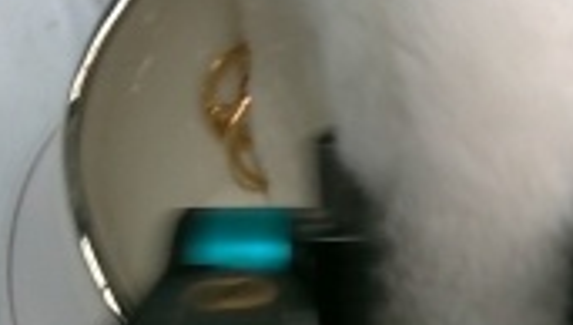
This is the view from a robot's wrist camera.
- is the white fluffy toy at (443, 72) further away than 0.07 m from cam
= yep
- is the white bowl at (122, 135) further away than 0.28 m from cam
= nope
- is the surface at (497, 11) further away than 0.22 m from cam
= nope
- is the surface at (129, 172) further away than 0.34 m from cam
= nope
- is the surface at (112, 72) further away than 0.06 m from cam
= yep
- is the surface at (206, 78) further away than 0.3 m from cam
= nope
